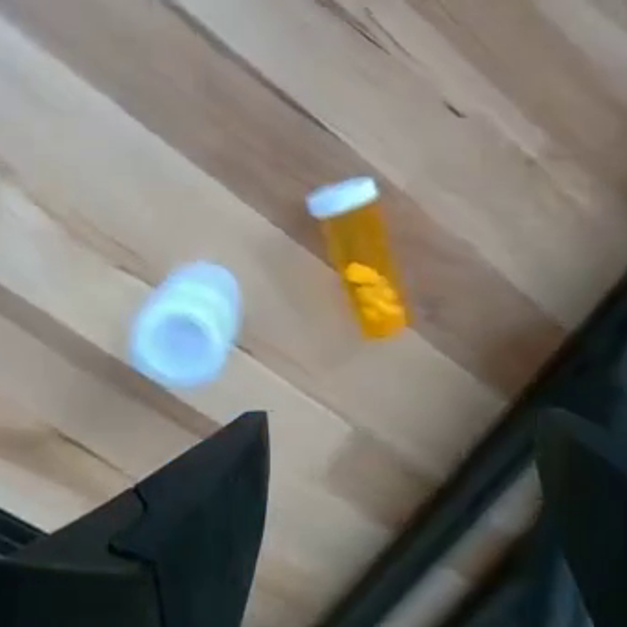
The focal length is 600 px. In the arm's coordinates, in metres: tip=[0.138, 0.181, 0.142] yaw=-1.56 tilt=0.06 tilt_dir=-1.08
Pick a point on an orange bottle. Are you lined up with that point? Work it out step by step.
Orange bottle: at (341, 203)
Going straight down, the gripper lands at: (363, 262)
Error right in the picture ≈ -0.010 m
Error up in the picture ≈ 0.026 m
Picture right, in the arm's axes = (cos(yaw), sin(yaw)) = (cos(-1.56), sin(-1.56)) = (0.011, -1.000)
Picture up, in the arm's axes = (-sin(yaw), cos(yaw)) = (1.000, 0.011)
Move = error right × picture right + error up × picture up = -0.010 × (0.011, -1.000) + 0.026 × (1.000, 0.011) = (0.026, 0.010) m
New position = tip + move = (0.138, 0.181) + (0.026, 0.010) = (0.164, 0.191) m
Length of the move = √(0.026² + 0.010²) = 0.028 m
Lined up (within 0.02 m)? 0.028 ≥ 0.02, so no
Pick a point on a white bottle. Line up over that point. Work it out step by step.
White bottle: at (186, 324)
Going straight down, the gripper lands at: (363, 262)
Error right in the picture ≈ -0.061 m
Error up in the picture ≈ -0.007 m
Picture right, in the arm's axes = (cos(yaw), sin(yaw)) = (cos(-1.56), sin(-1.56)) = (0.011, -1.000)
Picture up, in the arm's axes = (-sin(yaw), cos(yaw)) = (1.000, 0.011)
Move = error right × picture right + error up × picture up = -0.061 × (0.011, -1.000) + (-0.007) × (1.000, 0.011) = (-0.008, 0.061) m
New position = tip + move = (0.138, 0.181) + (-0.008, 0.061) = (0.130, 0.242) m
Length of the move = √((-0.008)² + 0.061²) = 0.062 m
Lined up before moving (within 0.02 m)? 0.062 ≥ 0.02, so no
